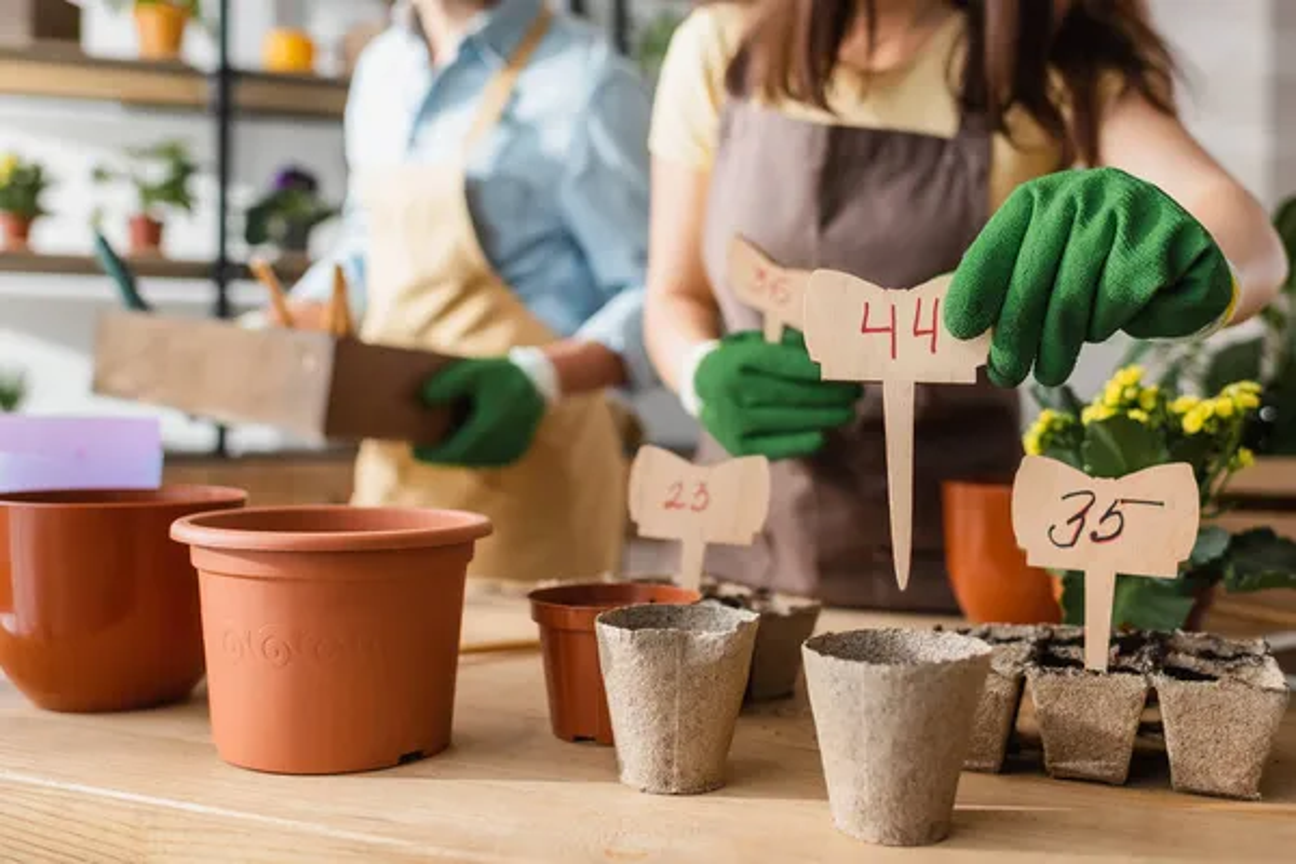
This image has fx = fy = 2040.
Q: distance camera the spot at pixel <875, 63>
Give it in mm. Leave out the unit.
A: 1532
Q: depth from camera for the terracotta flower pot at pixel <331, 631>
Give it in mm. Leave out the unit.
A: 970
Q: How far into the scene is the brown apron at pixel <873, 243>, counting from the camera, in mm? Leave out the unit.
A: 1495
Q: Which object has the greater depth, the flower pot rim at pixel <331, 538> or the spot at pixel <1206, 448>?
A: spot at pixel <1206, 448>
